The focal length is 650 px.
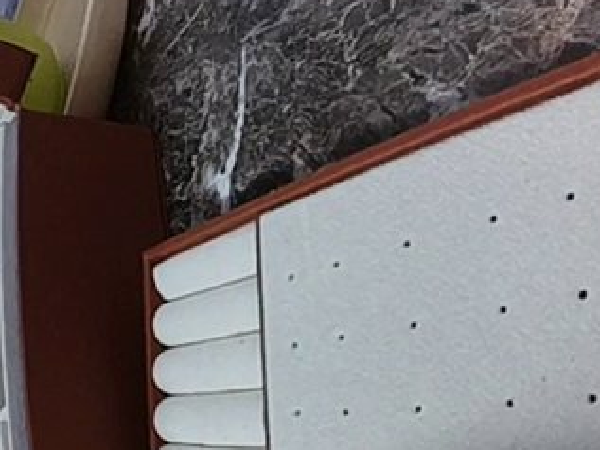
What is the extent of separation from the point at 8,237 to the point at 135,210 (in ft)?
0.158

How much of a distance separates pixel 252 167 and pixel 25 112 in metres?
0.092

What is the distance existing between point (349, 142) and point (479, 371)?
81 mm

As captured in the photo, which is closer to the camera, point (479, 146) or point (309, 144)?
point (479, 146)

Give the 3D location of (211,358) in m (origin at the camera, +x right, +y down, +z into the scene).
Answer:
(-0.023, 0.034, 0.163)

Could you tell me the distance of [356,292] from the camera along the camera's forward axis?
0.121 metres

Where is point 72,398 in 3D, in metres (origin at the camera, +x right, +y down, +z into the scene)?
(-0.071, 0.052, 0.187)

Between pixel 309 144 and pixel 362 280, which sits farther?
pixel 309 144

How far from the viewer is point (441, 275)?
4.15 inches

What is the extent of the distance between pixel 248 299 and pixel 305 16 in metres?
0.086

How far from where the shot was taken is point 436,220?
0.108 meters

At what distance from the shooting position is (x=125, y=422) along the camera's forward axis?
19.3 centimetres

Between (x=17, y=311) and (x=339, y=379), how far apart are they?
119mm

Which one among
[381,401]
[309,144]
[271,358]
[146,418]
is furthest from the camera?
[146,418]

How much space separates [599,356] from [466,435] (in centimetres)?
2.7

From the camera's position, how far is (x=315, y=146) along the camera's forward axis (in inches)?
6.86

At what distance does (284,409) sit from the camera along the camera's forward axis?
0.134 metres

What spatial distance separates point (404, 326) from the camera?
0.364ft

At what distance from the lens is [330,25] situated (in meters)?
0.175

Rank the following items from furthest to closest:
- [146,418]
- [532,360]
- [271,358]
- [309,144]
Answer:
[146,418]
[309,144]
[271,358]
[532,360]

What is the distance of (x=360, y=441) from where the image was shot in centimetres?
11.5

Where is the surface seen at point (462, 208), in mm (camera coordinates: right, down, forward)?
(27, -3, 104)

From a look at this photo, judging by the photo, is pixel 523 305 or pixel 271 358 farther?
pixel 271 358
